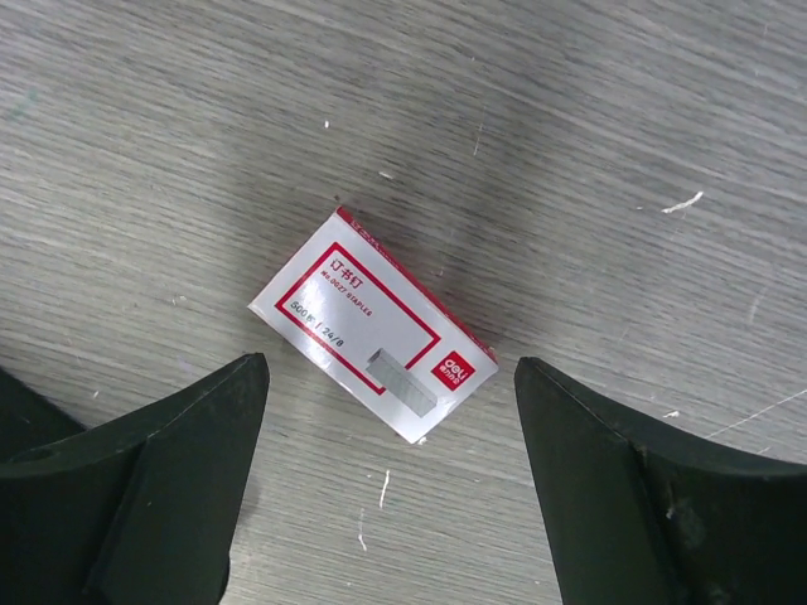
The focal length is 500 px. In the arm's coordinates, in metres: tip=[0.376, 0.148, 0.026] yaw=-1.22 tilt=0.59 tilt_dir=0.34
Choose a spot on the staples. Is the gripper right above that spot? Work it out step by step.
Staples: pixel (372, 325)
Where the gripper would land: (389, 364)
Gap right in the image: about -0.005 m
Gap up in the image: about 0.012 m
Image right, in the arm's axes = (cos(yaw), sin(yaw)) = (cos(-1.22), sin(-1.22)) = (0.344, -0.939)
Image up, in the arm's axes = (-sin(yaw), cos(yaw)) = (0.939, 0.344)
Move = gap right * image right + gap up * image up = -0.005 * (0.344, -0.939) + 0.012 * (0.939, 0.344) = (0.010, 0.009) m
Goal = tip + move = (0.376, 0.148) + (0.010, 0.009) = (0.386, 0.157) m
Distance to move = sqrt(0.010^2 + 0.009^2) = 0.013 m
Lined up (within 0.02 m)? 0.013 < 0.02, so yes
